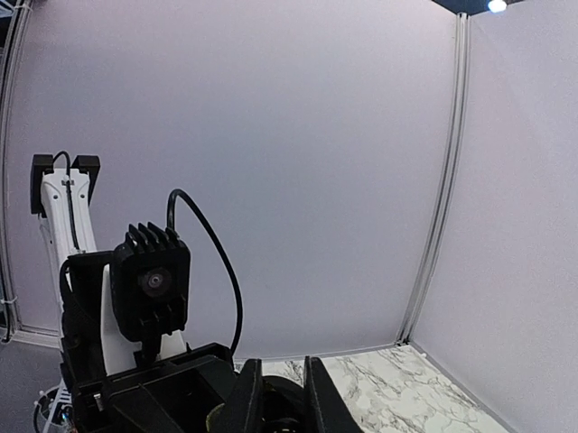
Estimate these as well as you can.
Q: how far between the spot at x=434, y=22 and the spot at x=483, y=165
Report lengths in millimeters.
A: Around 399 millimeters
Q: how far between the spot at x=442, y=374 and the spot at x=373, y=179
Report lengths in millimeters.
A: Around 518 millimeters
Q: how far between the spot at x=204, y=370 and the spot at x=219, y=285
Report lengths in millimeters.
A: Around 497 millimeters
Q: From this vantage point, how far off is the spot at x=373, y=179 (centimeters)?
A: Around 68.8 centimeters
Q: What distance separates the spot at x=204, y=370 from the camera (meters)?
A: Around 0.149 meters
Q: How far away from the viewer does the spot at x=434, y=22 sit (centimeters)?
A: Around 64.5 centimeters
